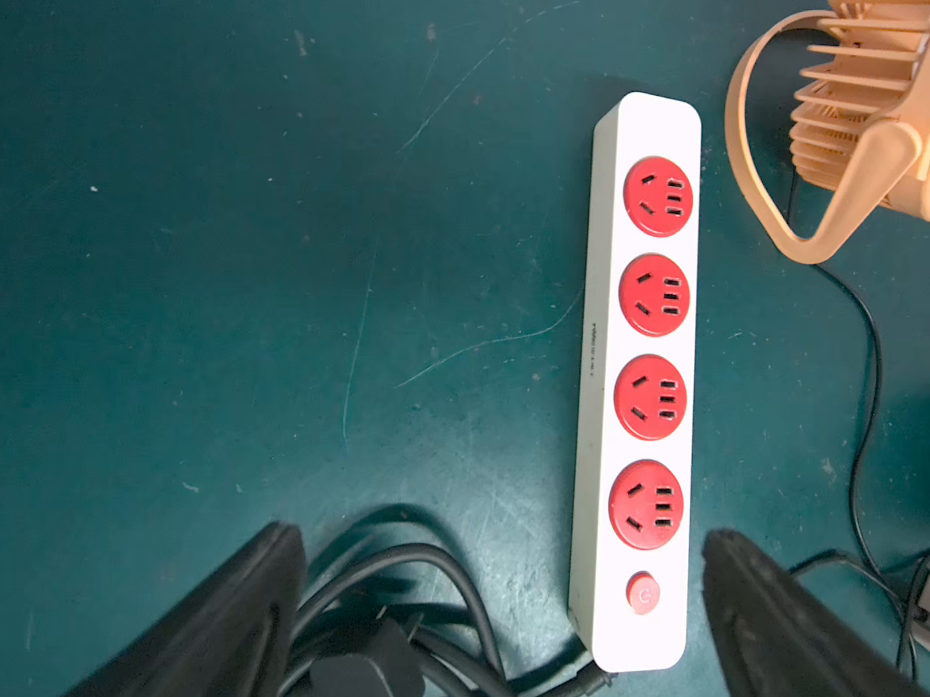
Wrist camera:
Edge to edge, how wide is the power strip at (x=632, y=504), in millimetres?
Approx. 51 mm
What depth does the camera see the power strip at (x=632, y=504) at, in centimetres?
Approx. 19.1 cm
